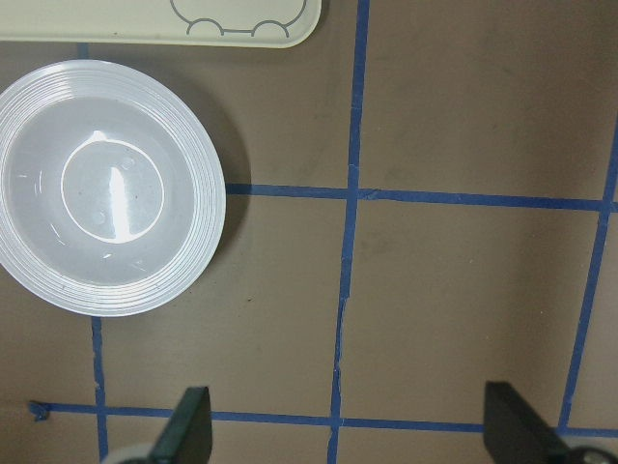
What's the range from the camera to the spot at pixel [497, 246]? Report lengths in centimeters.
42.4 cm, roughly.
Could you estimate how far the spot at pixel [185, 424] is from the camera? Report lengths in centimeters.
About 12.0 cm from the camera.
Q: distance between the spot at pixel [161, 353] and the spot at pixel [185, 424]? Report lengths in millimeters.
Roughly 359 mm in a straight line.
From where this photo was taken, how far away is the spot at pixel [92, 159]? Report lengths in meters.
0.407 m from the camera.
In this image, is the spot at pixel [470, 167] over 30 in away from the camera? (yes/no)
No.
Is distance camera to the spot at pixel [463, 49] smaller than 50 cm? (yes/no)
Yes.
